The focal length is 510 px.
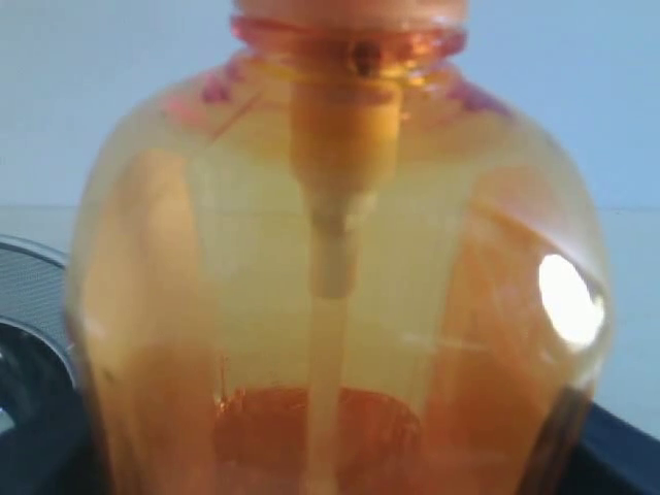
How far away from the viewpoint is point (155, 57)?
1.321 feet

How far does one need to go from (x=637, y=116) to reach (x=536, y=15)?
0.14m

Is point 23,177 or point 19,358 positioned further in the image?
point 23,177

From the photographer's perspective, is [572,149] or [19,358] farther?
[572,149]

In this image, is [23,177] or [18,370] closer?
[18,370]

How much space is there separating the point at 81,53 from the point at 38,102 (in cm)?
5.6

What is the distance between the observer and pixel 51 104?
1.344ft

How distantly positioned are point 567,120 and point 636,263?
0.14 metres

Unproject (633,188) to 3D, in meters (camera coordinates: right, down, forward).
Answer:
(0.299, -0.036, 0.503)

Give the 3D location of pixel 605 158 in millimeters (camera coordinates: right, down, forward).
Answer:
(261, -63, 483)

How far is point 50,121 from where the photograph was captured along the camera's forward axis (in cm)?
41.7

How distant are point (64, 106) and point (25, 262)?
200 millimetres

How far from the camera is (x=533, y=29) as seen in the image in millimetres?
413

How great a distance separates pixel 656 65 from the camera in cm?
43.9

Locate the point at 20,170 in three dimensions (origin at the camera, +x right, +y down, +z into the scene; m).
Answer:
(-0.261, -0.046, 0.435)

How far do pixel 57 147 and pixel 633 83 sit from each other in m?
0.50

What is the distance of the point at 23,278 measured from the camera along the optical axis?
0.26 metres

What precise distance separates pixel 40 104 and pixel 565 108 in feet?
1.45

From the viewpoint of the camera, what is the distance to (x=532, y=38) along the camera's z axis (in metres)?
0.42

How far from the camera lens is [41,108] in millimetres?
410

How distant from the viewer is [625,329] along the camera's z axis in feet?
1.17
